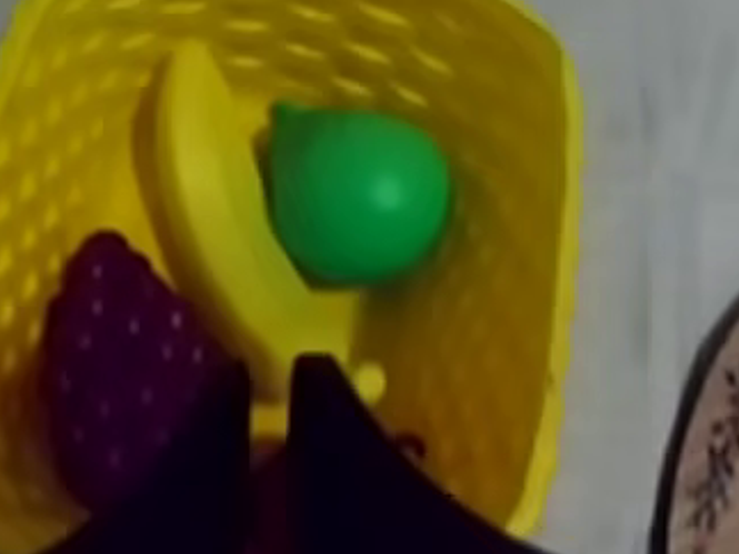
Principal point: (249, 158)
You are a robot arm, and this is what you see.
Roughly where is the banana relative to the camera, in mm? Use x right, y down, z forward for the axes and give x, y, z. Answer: 11, 61, 334
